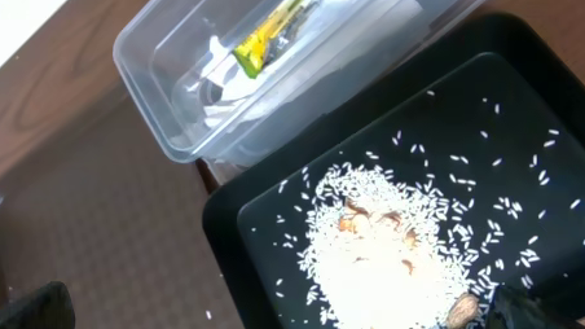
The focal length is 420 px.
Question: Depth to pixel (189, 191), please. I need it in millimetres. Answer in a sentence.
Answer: It's 391 millimetres away.

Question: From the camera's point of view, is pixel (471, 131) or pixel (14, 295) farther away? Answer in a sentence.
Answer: Pixel (14, 295) sits farther back.

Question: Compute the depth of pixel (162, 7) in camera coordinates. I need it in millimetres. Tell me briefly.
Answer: Roughly 325 millimetres.

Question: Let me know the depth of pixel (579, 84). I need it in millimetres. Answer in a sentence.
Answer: That's 262 millimetres.

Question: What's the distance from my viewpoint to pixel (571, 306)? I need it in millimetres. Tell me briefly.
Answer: About 261 millimetres from the camera.

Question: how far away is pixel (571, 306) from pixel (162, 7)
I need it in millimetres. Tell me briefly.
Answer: Straight line: 350 millimetres.

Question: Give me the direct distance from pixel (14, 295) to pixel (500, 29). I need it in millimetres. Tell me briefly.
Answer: About 539 millimetres apart.

